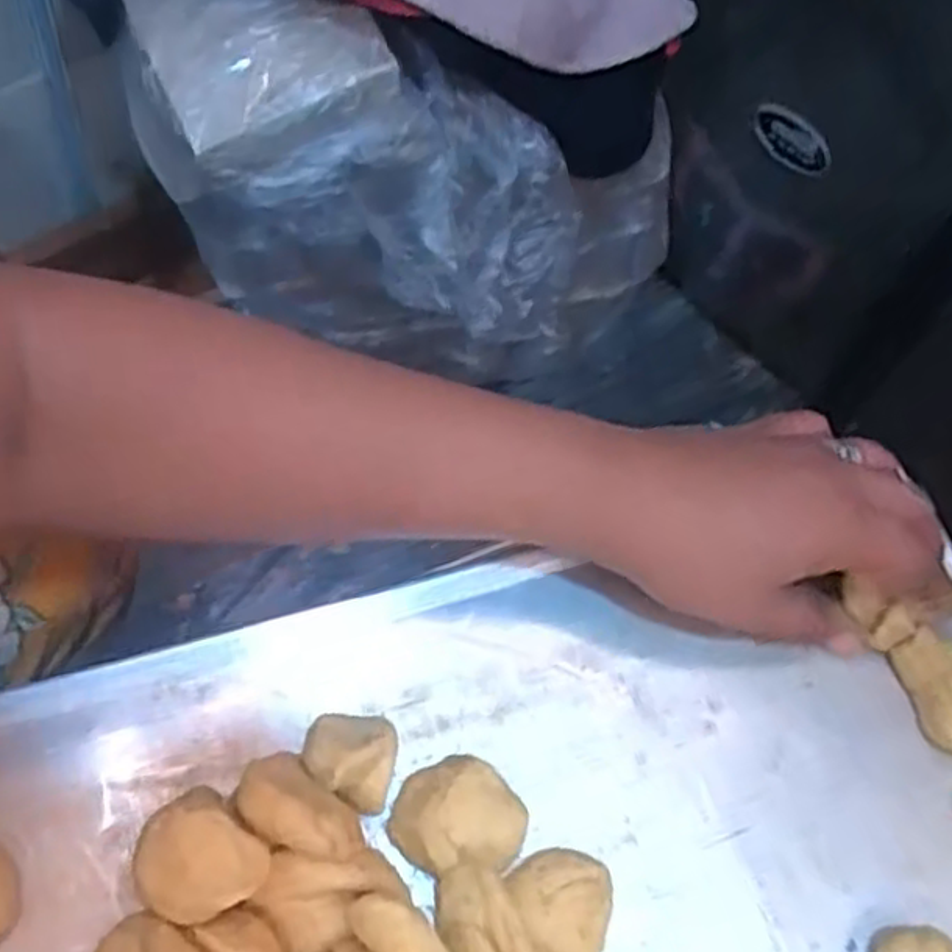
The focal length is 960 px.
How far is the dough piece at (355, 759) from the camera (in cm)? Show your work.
Edge pixels: (359, 716), (359, 815)
Real span: about 3.5 cm
Span in pixels = 815 - 716 = 99 px
Depth = focal length * real span / span in pixels = 960 * 3.5 / 99 = 33.9 cm
